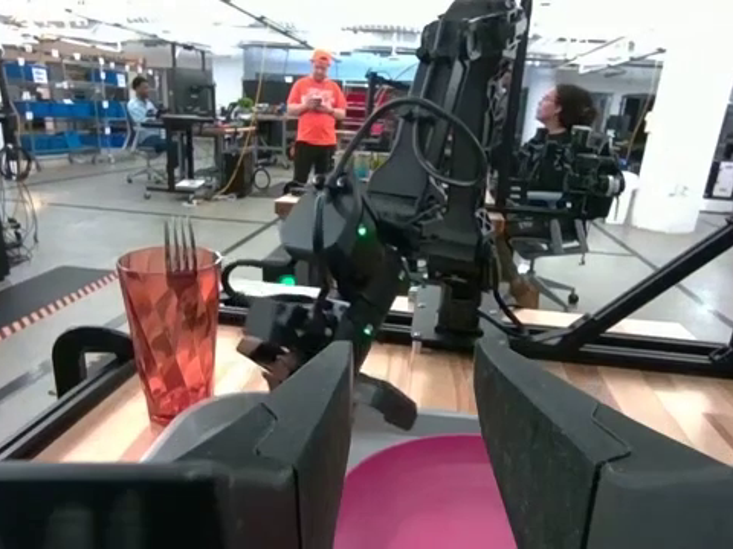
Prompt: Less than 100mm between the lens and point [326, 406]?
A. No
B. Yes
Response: B. Yes

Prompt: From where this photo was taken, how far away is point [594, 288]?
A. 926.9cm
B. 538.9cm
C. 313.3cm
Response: C. 313.3cm

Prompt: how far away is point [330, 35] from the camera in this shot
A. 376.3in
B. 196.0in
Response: B. 196.0in

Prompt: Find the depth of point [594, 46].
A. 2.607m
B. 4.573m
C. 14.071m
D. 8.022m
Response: B. 4.573m

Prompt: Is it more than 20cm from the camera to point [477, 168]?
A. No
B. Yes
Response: B. Yes

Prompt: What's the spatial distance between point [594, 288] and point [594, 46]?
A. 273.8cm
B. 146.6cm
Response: A. 273.8cm

